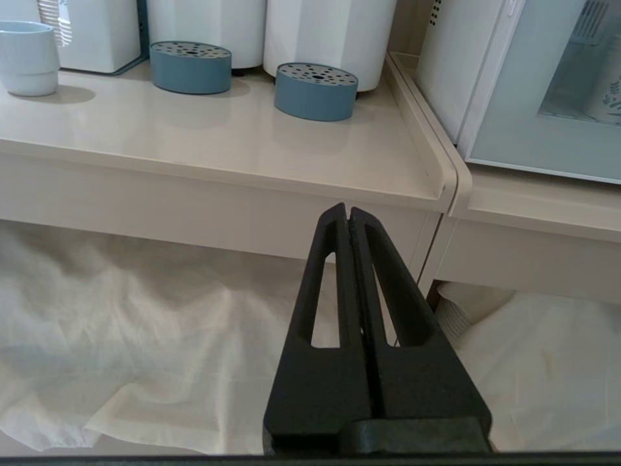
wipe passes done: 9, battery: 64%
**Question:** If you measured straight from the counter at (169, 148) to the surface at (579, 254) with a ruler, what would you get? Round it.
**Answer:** 47 cm

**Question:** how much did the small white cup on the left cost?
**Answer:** can't tell from the photo

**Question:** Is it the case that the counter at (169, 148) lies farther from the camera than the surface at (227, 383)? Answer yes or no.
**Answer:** No

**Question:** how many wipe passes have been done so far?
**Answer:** 9 wipe passes have been done so far.

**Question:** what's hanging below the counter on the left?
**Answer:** a pale, wrinkled cloth

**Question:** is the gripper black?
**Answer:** yes, it's black

